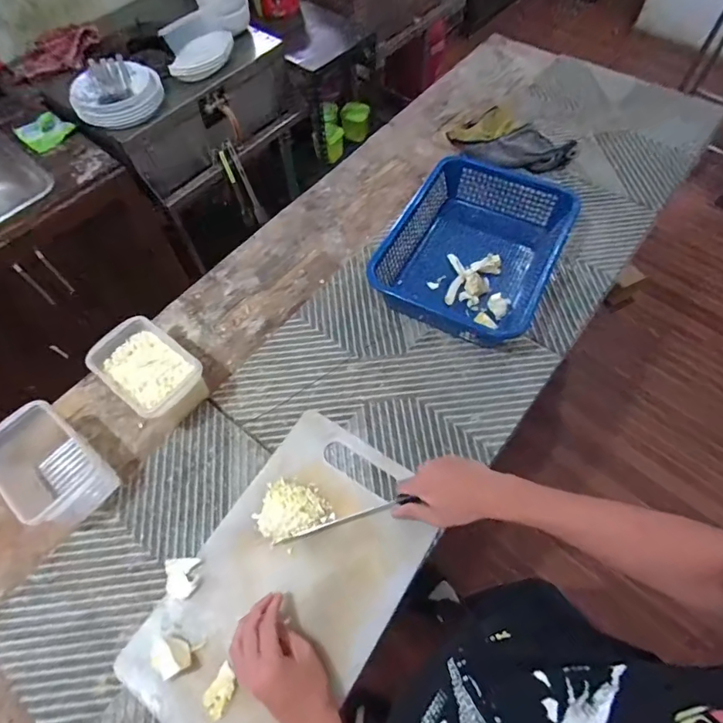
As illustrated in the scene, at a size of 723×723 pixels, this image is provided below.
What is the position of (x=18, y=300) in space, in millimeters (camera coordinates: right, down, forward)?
(-858, -153, 1109)

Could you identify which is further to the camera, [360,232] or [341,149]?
[341,149]

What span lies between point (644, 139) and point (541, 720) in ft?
3.374

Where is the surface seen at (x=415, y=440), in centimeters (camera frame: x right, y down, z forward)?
(7.9, 11.7, 66.4)

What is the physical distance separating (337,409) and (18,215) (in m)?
0.968

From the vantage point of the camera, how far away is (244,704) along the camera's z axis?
52.6 cm

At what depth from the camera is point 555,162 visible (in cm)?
88.0

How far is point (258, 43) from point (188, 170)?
43.7 cm

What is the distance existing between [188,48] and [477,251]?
3.331 ft

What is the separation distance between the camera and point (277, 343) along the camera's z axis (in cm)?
75.0

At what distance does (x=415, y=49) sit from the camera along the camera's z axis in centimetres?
161.1

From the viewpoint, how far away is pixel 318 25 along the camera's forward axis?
1.357 metres

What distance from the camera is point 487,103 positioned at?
1.031 metres

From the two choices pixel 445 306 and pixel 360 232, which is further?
pixel 360 232

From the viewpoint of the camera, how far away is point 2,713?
0.534 metres

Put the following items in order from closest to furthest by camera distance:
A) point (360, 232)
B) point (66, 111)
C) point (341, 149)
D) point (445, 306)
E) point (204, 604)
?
1. point (204, 604)
2. point (445, 306)
3. point (360, 232)
4. point (66, 111)
5. point (341, 149)

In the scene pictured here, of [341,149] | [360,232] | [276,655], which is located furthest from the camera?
[341,149]

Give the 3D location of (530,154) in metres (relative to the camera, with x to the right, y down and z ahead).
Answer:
(0.333, -0.408, 0.886)

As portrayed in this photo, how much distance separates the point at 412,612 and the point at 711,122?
103.1cm

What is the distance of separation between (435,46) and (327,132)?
0.783 m

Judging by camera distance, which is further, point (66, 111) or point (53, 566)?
point (66, 111)

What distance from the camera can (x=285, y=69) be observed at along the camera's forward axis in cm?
132.4

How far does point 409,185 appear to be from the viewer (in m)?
0.937
